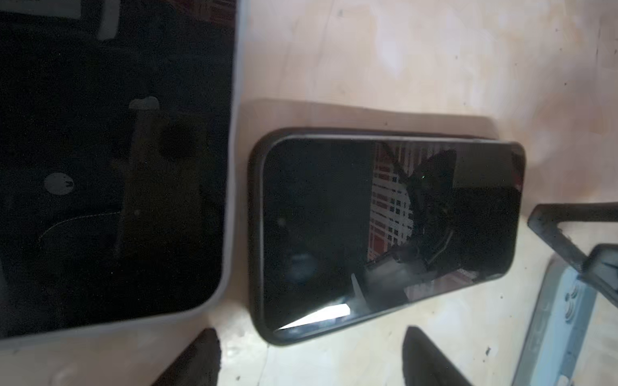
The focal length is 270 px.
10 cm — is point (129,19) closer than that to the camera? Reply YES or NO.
YES
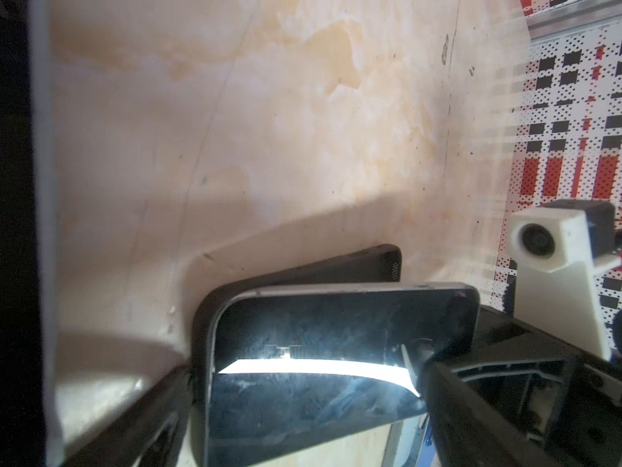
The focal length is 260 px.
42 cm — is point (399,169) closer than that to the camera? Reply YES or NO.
YES
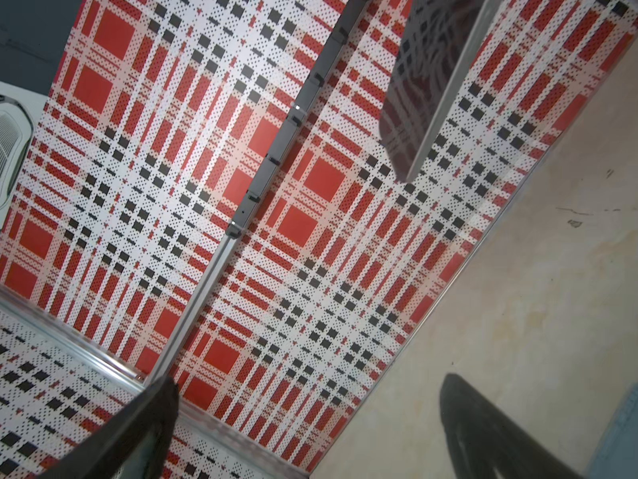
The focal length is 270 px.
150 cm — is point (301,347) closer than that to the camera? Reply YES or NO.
YES
